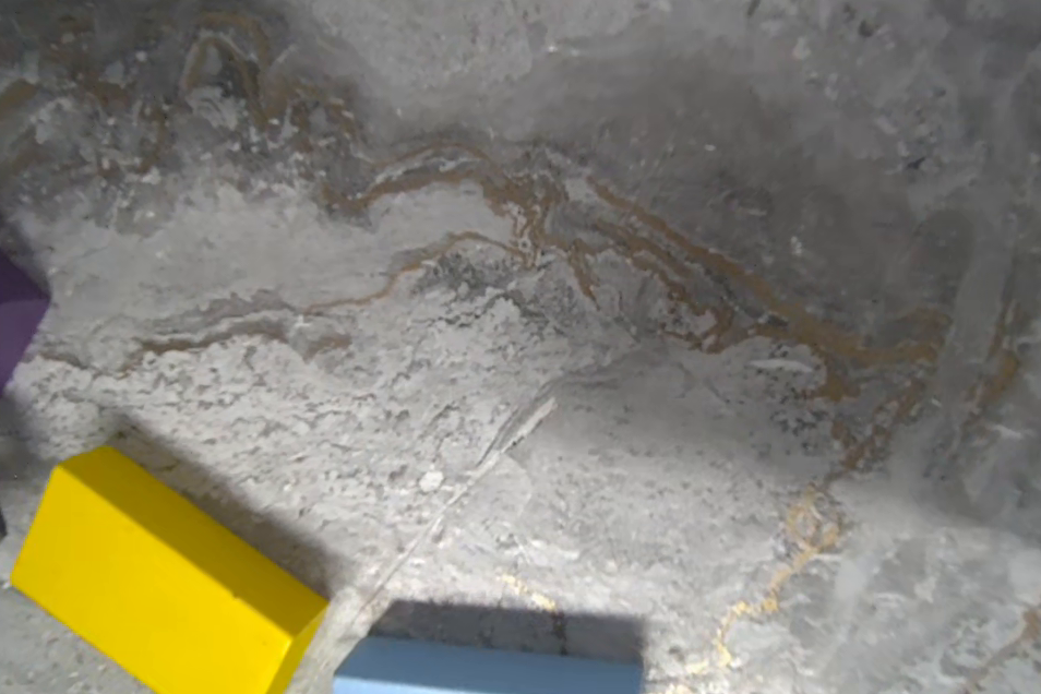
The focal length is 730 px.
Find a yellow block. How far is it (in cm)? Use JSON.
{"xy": [128, 561], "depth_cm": 14.6}
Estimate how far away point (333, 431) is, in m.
0.152
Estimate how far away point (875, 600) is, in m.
0.137
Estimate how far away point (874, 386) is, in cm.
13.2
